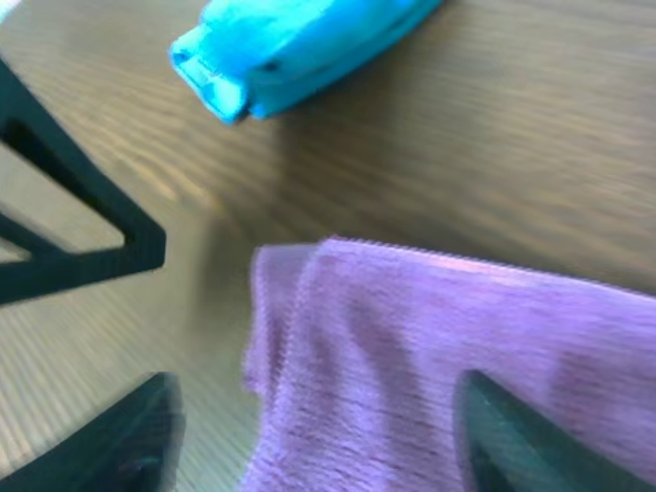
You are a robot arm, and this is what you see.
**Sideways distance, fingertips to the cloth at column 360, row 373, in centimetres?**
right: 1.6

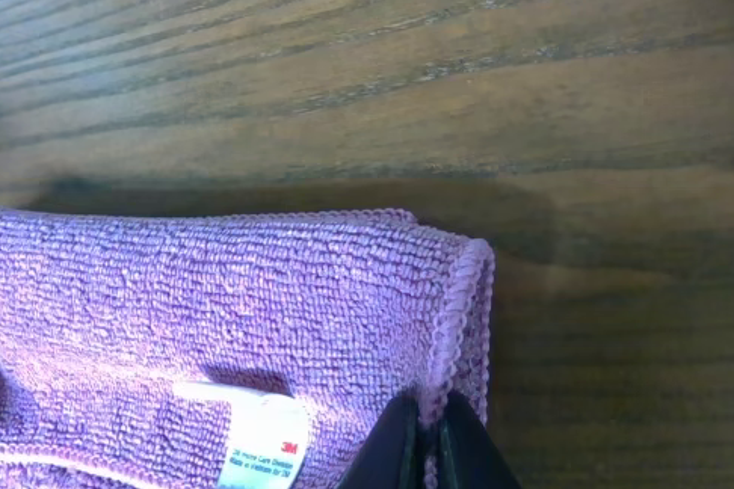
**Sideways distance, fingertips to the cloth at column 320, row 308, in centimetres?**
left: 2.1

